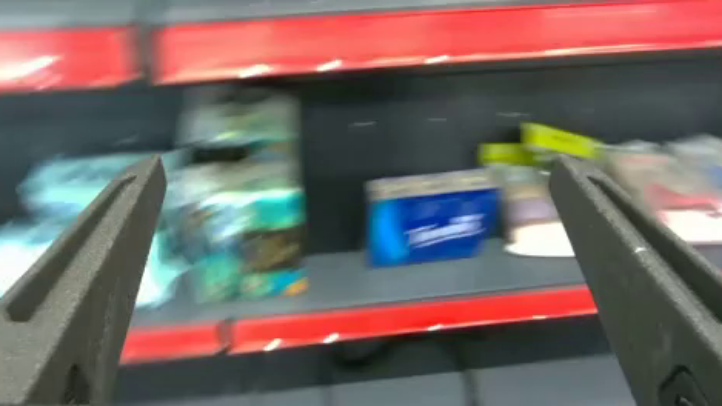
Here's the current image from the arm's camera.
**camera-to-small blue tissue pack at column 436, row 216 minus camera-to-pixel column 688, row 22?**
~23.3 centimetres

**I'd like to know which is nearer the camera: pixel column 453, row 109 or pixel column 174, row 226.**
pixel column 174, row 226

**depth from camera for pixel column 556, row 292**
~71.3 centimetres

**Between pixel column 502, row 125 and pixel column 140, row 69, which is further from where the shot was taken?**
pixel column 502, row 125

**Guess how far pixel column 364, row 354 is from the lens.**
~103.7 centimetres

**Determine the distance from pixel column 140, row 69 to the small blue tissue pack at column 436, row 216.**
~40.7 centimetres

